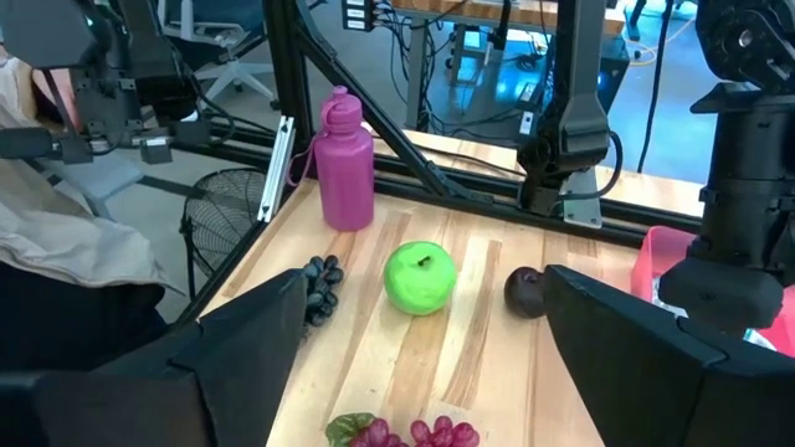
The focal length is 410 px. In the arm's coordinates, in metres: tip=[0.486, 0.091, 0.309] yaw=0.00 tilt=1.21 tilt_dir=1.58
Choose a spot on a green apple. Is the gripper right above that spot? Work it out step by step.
Green apple: pixel (420, 273)
Where the gripper would land: below the picture
Gap right in the picture ≈ 0.009 m
Gap up in the picture ≈ 0.215 m
Picture right, in the arm's axes = (cos(yaw), sin(yaw)) = (cos(0.00), sin(0.00)) = (1.000, 0.000)
Picture up, in the arm's axes = (-sin(yaw), cos(yaw)) = (0.000, 1.000)
Move = gap right × picture right + gap up × picture up = 0.009 × (1.000, 0.000) + 0.215 × (0.000, 1.000) = (0.009, 0.215) m
Goal = tip + move = (0.486, 0.091) + (0.009, 0.215) = (0.495, 0.306) m
Length of the move = √(0.009² + 0.215²) = 0.215 m
Lined up (within 0.02 m)? 0.215 ≥ 0.02, so no
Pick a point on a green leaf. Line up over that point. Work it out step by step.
Green leaf: pixel (343, 428)
Where the gripper would land: below the picture
Gap right in the picture ≈ -0.060 m
Gap up in the picture ≈ 0.069 m
Picture right, in the arm's axes = (cos(yaw), sin(yaw)) = (cos(0.00), sin(0.00)) = (1.000, 0.000)
Picture up, in the arm's axes = (-sin(yaw), cos(yaw)) = (0.000, 1.000)
Move = gap right × picture right + gap up × picture up = -0.060 × (1.000, 0.000) + 0.069 × (0.000, 1.000) = (-0.060, 0.069) m
Goal = tip + move = (0.486, 0.091) + (-0.060, 0.069) = (0.426, 0.160) m
Length of the move = √((-0.060)² + 0.069²) = 0.091 m
Lined up already (within 0.02 m)? 0.091 ≥ 0.02, so no
